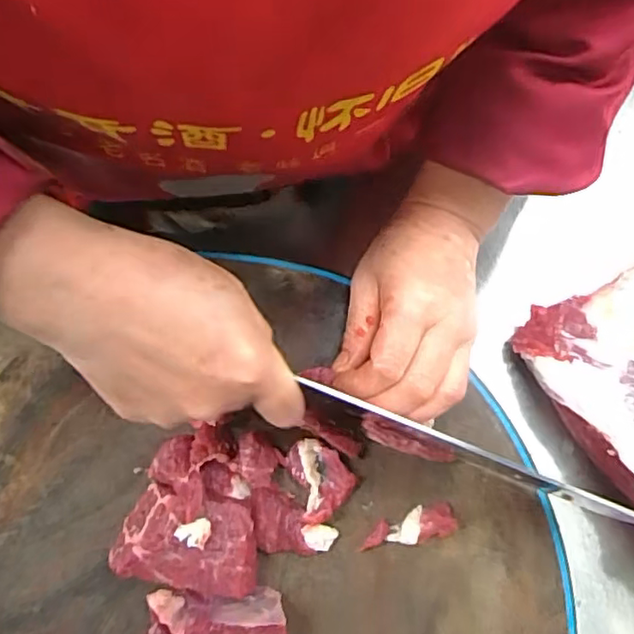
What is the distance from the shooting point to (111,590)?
334 millimetres

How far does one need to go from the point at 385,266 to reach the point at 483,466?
0.13 m

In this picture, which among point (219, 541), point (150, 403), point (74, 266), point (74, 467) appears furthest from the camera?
point (74, 467)

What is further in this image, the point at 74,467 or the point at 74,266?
the point at 74,467

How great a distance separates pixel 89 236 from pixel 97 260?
1.1cm

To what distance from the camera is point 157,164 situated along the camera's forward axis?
0.887 ft

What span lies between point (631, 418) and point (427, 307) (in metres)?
0.16

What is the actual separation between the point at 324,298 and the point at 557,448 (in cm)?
19.4

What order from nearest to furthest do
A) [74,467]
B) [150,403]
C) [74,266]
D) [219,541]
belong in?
[74,266] → [150,403] → [219,541] → [74,467]

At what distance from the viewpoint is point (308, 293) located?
1.168 feet

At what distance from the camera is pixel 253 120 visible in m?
0.22

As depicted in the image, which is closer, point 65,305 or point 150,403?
point 65,305

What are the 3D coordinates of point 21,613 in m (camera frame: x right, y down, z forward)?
(-0.159, 0.159, 0.330)

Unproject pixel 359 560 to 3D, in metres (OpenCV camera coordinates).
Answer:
(0.023, 0.133, 0.335)

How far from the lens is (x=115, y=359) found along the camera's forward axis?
242mm

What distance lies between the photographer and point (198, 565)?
31.0cm

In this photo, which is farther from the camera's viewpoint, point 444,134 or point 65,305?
point 444,134

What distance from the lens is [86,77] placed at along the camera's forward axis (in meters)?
0.20

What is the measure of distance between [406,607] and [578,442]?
158 mm

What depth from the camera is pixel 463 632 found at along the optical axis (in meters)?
0.33

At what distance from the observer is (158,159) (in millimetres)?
266

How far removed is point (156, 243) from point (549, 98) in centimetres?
19.3

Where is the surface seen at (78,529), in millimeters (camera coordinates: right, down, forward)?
(-132, 118, 338)
